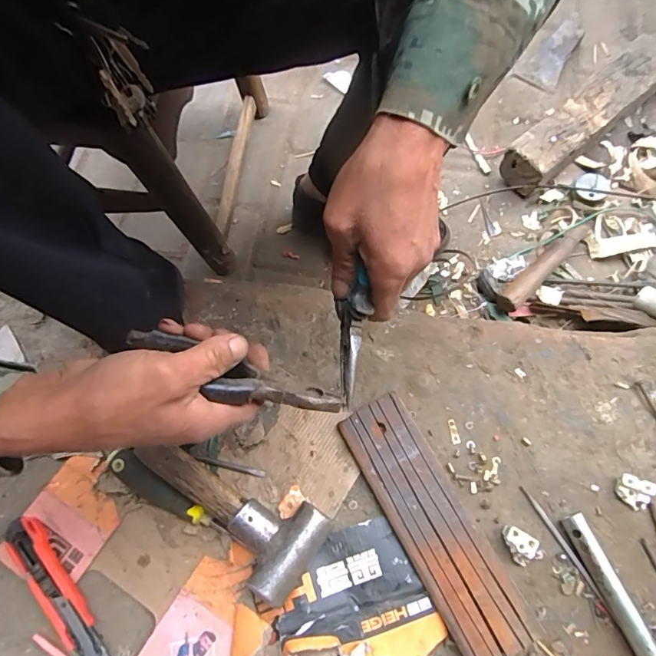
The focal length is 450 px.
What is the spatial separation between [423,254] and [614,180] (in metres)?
0.683

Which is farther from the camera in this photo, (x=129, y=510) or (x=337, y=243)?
(x=129, y=510)

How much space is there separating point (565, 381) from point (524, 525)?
0.172 meters

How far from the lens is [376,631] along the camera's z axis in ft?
1.312

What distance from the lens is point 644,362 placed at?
50.3 cm

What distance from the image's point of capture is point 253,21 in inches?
16.56

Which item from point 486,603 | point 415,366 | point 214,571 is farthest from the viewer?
point 415,366

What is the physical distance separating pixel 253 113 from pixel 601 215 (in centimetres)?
63.8

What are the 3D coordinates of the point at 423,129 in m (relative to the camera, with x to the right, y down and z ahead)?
(0.059, -0.122, 0.285)

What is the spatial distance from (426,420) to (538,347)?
0.551 feet

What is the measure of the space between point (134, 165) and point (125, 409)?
40.1 centimetres

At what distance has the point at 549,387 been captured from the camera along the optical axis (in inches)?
19.55

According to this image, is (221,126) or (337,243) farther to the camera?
(221,126)

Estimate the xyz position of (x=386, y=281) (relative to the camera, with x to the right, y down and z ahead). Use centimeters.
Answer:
(4.1, -3.2, 31.2)

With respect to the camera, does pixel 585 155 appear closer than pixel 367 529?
No

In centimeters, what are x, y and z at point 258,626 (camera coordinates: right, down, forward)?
(-6.4, 27.8, 40.1)

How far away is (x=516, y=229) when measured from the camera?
2.518ft

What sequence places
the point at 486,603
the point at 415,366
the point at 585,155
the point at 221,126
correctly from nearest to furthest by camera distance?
the point at 486,603 < the point at 415,366 < the point at 585,155 < the point at 221,126

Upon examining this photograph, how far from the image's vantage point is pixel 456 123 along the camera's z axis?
29.9 cm

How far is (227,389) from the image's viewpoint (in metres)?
0.296

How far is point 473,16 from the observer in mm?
275

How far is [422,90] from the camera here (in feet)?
0.916

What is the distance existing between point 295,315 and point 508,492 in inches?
12.30
